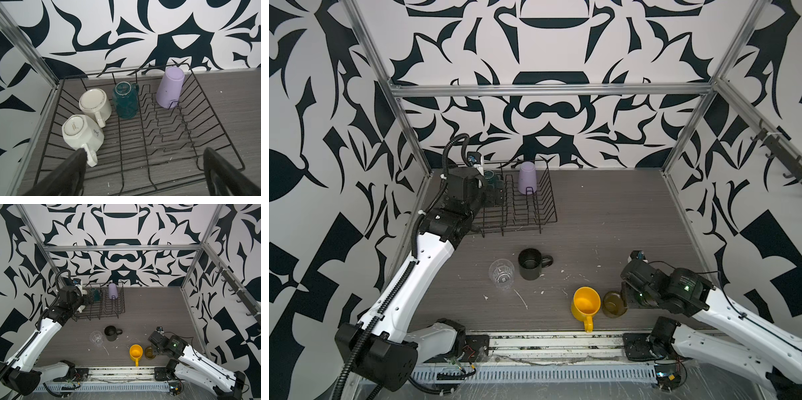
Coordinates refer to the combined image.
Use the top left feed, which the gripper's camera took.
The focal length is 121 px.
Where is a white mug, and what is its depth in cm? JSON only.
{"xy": [80, 133], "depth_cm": 27.2}
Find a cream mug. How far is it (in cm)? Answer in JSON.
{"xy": [95, 102], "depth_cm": 35.3}
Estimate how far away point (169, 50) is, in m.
0.53
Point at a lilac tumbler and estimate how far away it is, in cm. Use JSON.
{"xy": [171, 87], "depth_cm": 38.7}
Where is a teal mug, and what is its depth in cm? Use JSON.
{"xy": [125, 100], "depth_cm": 34.7}
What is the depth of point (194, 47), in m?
0.53
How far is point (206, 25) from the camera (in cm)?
46.7
